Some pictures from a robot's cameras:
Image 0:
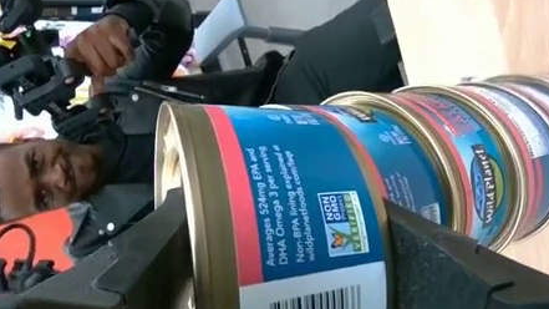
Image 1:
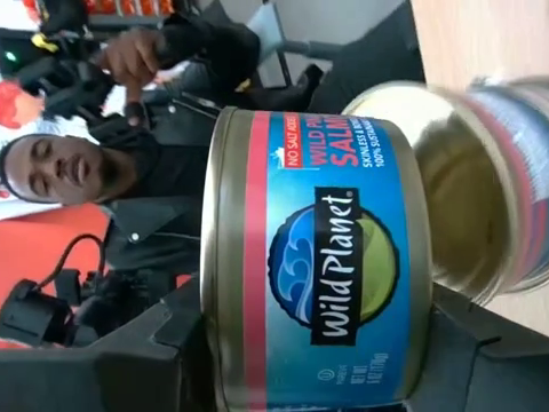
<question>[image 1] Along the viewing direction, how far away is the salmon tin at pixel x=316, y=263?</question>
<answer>0.068 metres</answer>
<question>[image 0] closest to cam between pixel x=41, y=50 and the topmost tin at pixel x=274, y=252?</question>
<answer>The topmost tin at pixel x=274, y=252</answer>
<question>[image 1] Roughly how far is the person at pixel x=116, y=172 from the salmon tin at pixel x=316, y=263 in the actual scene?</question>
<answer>0.609 metres</answer>
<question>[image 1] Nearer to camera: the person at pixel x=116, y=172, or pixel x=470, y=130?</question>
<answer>Pixel x=470, y=130</answer>
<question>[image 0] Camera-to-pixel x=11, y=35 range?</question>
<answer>0.484 metres</answer>
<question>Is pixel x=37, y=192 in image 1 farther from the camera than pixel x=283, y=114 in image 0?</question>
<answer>Yes</answer>
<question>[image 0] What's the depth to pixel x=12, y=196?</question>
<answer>0.619 metres</answer>
